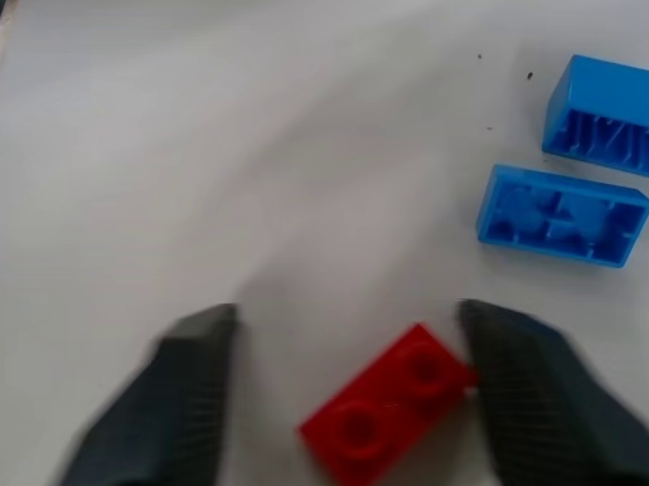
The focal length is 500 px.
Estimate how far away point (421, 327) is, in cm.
9.8
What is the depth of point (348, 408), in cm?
8.8
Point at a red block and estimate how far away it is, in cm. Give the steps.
Pixel: (386, 409)
Edge pixels: (323, 467), (451, 351)
Apparent size = √((451 − 323)² + (467 − 351)²) = 173 px
Real size ≈ 3.2 cm
Depth = focal length × real size / apparent size = 500 × 3.2 / 173 = 9.2 cm
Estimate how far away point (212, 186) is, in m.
0.122
